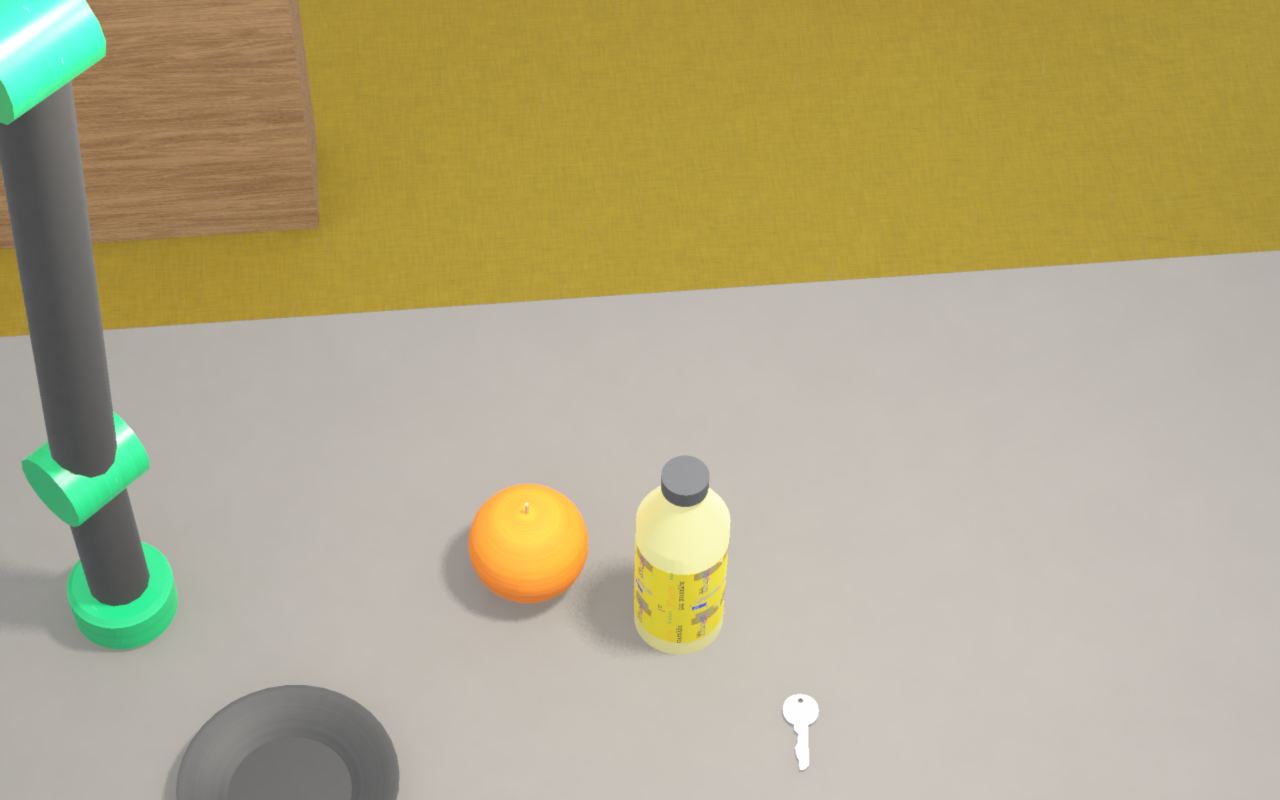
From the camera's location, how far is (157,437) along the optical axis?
1.78 m

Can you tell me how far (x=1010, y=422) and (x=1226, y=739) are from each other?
280mm

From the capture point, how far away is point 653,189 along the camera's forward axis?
3104mm

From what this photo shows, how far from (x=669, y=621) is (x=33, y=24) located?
638 millimetres

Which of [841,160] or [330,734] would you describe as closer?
[330,734]

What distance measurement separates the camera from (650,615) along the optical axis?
1.66 meters

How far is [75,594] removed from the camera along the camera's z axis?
1.67 meters

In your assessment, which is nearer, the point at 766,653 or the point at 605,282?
the point at 766,653

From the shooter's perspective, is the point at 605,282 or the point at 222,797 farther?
the point at 605,282

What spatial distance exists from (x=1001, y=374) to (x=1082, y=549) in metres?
0.16

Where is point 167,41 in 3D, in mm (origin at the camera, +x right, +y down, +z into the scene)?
(-519, -394, 2779)

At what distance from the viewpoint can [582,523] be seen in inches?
66.23

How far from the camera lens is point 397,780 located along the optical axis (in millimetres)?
1607

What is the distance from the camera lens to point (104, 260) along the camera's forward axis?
3.03m

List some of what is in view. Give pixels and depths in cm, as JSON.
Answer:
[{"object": "bottle", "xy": [681, 560], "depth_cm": 159.2}]

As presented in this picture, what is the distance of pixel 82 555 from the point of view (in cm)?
162.1

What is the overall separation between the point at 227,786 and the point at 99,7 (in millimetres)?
1335

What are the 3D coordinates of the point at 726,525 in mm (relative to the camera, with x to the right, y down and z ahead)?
(55, 79, 1603)
